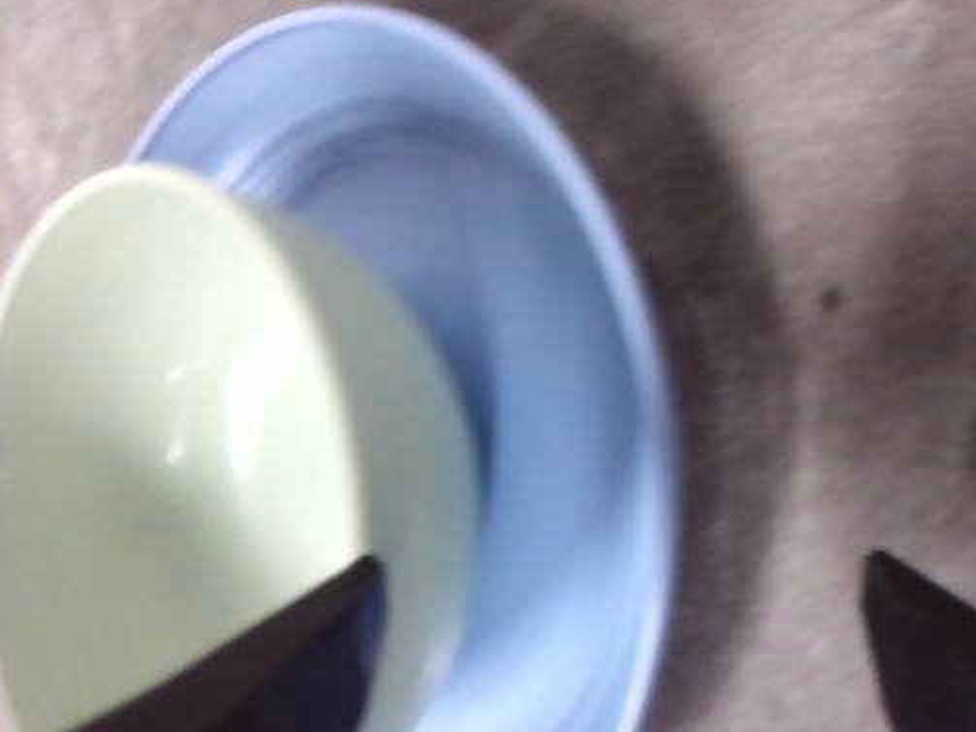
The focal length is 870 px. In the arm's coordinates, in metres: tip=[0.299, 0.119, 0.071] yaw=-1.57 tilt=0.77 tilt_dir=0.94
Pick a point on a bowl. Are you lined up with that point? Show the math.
Bowl: pixel (177, 451)
Spot straight below the gripper: (775, 546)
Error right in the image ≈ -0.151 m
Error up in the image ≈ 0.013 m
Image right, in the arm's axes = (cos(yaw), sin(yaw)) = (cos(-1.57), sin(-1.57)) = (0.001, -1.000)
Image up, in the arm's axes = (-sin(yaw), cos(yaw)) = (1.000, 0.001)
Move = error right × image right + error up × image up = -0.151 × (0.001, -1.000) + 0.013 × (1.000, 0.001) = (0.013, 0.151) m
New position = tip + move = (0.299, 0.119) + (0.013, 0.151) = (0.312, 0.270) m
Length of the move = √(0.013² + 0.151²) = 0.152 m
Lined up (within 0.02 m)? 0.152 ≥ 0.02, so no
